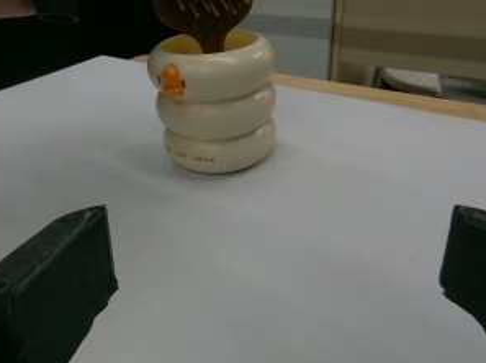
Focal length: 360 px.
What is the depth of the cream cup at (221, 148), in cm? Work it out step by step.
Real size ≈ 9.3 cm
Edge pixels: (168, 154), (274, 143)
Size in the image = √((274 - 168)² + (154 - 143)²) = 107 px
Distance from the camera = focal length · real size / size in the image = 360 · 9.3 / 107 = 31.3 cm
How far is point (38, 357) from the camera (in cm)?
6.1
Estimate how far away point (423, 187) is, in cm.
27.6
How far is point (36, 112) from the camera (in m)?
0.451
